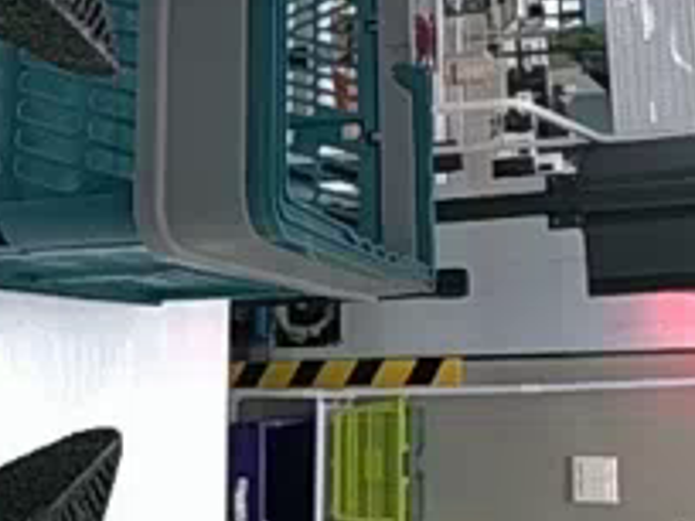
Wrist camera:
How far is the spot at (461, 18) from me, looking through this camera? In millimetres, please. 1647 mm
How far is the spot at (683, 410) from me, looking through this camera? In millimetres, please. 2005 mm
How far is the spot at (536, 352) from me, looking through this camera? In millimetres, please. 2177 mm
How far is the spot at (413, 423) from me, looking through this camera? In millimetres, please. 1998 mm
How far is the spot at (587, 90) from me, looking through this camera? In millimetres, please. 8016 mm
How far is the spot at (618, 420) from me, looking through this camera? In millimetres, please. 2057 mm
